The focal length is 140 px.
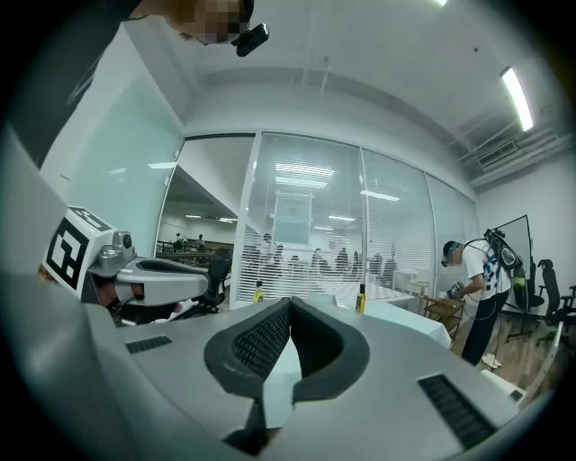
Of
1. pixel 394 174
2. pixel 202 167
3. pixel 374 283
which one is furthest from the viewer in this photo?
pixel 202 167

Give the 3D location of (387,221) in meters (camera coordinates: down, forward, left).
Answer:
(-0.096, 1.139, -0.937)

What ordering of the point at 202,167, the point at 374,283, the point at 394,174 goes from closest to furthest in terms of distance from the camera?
1. the point at 374,283
2. the point at 394,174
3. the point at 202,167

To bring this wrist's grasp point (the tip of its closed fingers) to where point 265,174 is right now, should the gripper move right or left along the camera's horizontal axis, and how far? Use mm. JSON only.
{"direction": "left", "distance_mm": 204}

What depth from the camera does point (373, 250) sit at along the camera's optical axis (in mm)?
1099

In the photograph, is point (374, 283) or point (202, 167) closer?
point (374, 283)

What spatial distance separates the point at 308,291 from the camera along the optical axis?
105.9cm

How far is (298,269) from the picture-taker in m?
1.08

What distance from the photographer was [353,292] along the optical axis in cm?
107.1

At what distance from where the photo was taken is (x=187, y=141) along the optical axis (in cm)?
118.4

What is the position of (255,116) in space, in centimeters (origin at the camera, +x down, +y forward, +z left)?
(-122.4, 117.8, 36.8)

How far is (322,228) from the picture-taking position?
1.13 m

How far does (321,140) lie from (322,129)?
14.3 centimetres

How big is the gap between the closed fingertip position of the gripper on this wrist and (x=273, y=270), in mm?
1005

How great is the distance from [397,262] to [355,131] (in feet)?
4.78

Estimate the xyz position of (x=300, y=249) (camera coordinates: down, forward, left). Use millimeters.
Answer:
(154, 1102, -86)

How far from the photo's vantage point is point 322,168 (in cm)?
118.1

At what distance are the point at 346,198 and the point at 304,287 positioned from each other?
33.96 inches

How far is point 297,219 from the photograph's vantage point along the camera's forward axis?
1.13 meters

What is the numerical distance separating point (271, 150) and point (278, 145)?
0.310ft

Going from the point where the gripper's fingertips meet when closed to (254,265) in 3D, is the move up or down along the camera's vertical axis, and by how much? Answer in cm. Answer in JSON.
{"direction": "down", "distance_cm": 22.3}

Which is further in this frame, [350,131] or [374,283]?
[350,131]

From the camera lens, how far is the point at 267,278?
41.57 inches

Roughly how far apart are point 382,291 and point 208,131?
2369 mm

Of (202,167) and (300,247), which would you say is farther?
(202,167)

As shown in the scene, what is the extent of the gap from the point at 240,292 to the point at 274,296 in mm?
276

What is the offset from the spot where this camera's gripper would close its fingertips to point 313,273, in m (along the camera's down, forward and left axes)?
(0.295, 0.975, -0.205)
